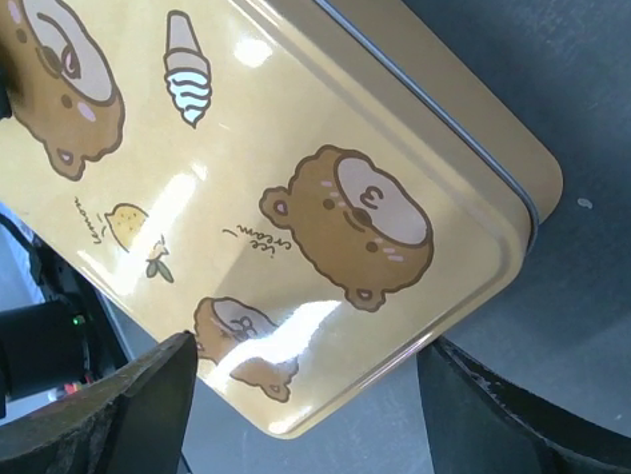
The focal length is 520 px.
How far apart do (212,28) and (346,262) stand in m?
0.061

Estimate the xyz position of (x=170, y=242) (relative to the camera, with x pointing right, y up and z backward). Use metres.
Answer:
(-0.042, -0.002, -0.152)

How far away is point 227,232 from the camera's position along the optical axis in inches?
5.52

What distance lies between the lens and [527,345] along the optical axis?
156 millimetres

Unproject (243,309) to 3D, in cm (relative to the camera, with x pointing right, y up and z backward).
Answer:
(-2.1, -2.1, -15.0)

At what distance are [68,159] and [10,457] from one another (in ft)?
0.374

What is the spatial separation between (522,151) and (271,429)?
4.50 inches

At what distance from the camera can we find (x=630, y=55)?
12.9 centimetres

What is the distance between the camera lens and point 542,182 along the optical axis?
130 mm

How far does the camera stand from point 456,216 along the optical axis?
111mm

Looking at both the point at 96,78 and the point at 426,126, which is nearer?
the point at 426,126

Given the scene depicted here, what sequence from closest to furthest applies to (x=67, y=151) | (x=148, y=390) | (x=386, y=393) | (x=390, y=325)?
1. (x=148, y=390)
2. (x=390, y=325)
3. (x=67, y=151)
4. (x=386, y=393)

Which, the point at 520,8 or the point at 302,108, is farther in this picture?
the point at 520,8

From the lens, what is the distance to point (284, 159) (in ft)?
0.403

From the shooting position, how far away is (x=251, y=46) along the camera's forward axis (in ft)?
0.377

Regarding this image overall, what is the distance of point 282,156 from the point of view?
123 millimetres

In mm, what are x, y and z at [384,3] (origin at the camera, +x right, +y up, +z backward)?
(19, 65, -149)

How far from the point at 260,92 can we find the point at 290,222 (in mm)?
31

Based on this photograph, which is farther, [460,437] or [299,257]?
[299,257]

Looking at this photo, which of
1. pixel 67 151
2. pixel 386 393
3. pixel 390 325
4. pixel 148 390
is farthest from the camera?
pixel 386 393

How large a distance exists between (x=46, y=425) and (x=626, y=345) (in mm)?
138

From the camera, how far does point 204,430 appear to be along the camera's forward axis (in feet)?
0.995

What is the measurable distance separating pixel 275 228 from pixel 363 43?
0.048 m
